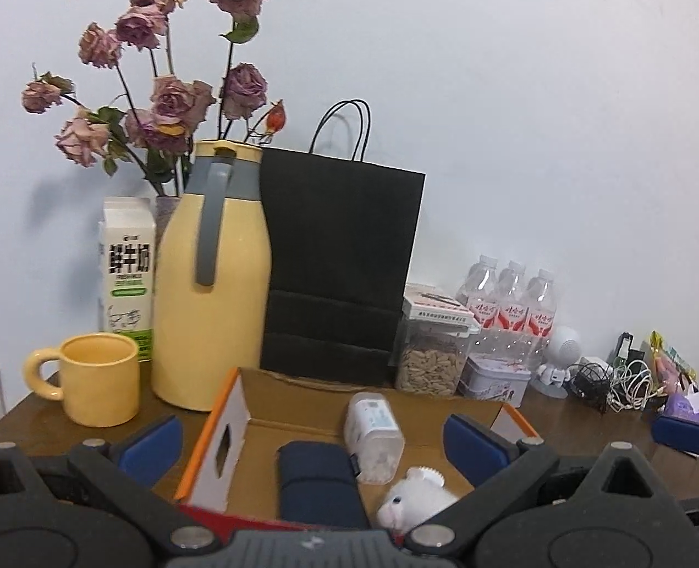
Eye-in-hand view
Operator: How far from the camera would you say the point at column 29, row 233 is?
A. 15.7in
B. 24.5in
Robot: B
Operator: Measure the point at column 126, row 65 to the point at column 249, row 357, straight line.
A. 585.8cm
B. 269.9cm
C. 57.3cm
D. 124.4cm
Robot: C
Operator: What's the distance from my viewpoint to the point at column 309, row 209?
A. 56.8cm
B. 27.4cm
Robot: A
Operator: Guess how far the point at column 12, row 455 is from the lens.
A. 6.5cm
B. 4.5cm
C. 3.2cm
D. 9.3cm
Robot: A
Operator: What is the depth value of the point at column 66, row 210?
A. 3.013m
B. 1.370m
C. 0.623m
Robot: C
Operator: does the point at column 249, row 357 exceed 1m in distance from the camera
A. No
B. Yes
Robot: A
